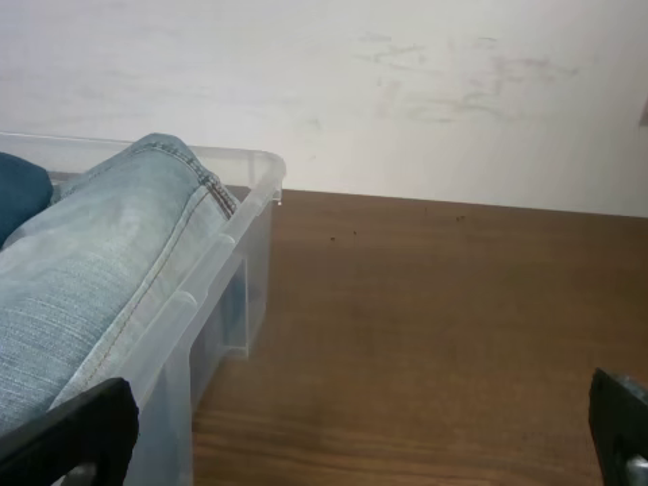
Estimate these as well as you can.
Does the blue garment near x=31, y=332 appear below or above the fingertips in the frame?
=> above
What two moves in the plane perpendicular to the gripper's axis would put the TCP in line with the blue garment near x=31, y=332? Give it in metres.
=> left: 0.132 metres; down: 0.040 metres
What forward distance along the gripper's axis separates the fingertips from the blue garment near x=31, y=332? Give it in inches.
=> 3.0 inches
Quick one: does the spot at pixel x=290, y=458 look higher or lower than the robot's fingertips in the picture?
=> lower
